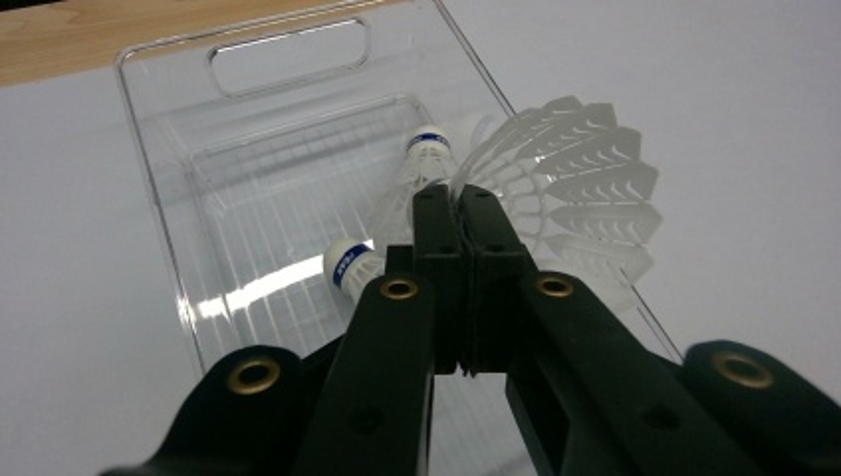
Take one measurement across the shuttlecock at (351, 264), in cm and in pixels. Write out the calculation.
Actual size ≈ 2.5 cm
Edge pixels: (333, 285), (367, 246)
Size in the image = sqrt((367 - 333)^2 + (285 - 246)^2) = 52 px
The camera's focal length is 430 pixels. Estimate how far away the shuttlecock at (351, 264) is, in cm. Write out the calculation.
Depth = focal length * actual size / size in the image = 430 * 2.5 / 52 = 20.7 cm
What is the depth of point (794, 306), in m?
0.259
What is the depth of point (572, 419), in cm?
5.9
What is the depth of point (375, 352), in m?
0.063
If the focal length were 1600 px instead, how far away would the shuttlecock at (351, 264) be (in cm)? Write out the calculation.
Depth = focal length * actual size / size in the image = 1600 * 2.5 / 52 = 76.9 cm
